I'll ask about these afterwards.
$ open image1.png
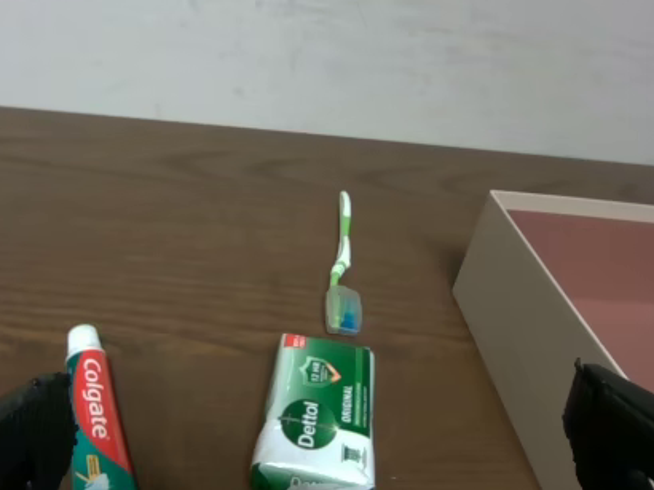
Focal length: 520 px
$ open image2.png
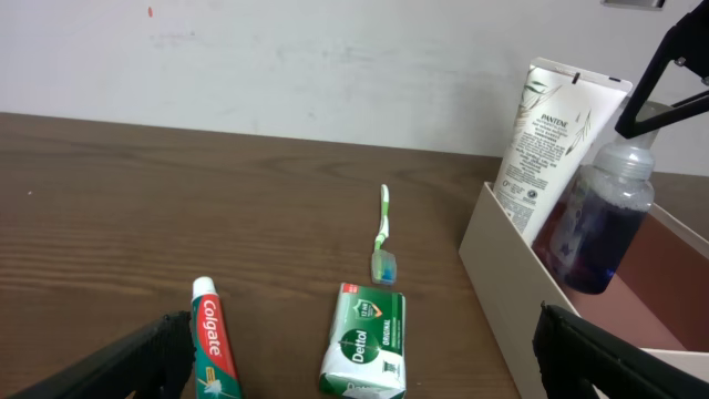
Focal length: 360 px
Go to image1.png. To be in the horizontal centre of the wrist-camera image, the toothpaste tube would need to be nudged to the right.
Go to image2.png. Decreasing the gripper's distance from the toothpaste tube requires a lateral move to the left.
